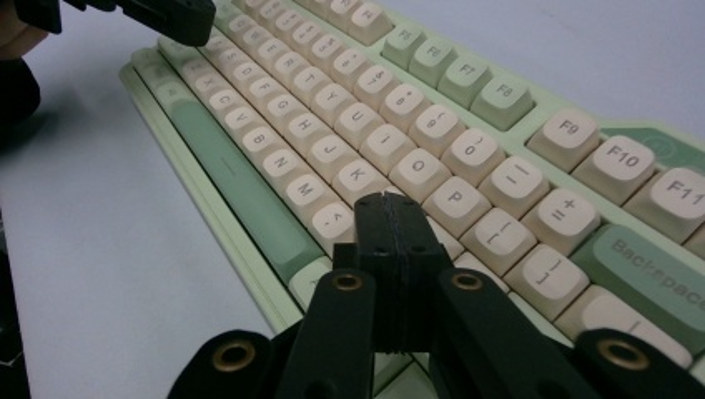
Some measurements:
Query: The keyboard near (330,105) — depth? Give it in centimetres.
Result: 16.4 cm
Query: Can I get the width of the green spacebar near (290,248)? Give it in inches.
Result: 0.7 in
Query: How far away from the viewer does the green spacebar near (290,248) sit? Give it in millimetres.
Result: 131 mm
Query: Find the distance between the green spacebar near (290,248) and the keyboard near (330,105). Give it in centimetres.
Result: 7.0 cm
